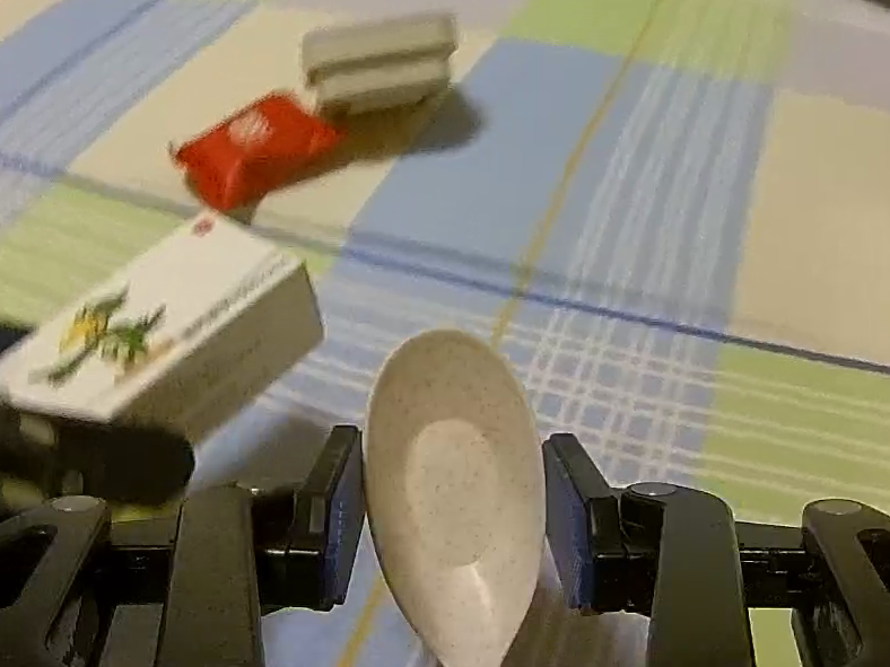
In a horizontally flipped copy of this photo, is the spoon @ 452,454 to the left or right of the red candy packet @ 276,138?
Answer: Left
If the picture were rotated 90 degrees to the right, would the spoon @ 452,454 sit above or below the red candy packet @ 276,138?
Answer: Below
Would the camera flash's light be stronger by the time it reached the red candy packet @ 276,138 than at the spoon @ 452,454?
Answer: No
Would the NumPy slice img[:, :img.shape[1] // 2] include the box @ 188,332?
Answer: Yes
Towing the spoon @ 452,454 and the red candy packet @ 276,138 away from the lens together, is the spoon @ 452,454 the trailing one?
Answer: Yes
